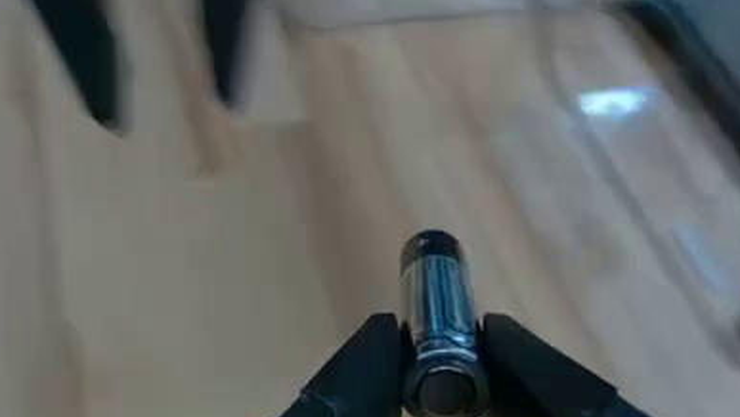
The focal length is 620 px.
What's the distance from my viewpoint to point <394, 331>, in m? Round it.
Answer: 0.10
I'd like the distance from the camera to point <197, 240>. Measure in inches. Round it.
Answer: 12
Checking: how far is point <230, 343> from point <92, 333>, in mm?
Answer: 58
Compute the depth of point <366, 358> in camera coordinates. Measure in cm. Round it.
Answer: 8
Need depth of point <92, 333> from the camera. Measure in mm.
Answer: 262
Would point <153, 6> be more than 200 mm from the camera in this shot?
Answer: Yes
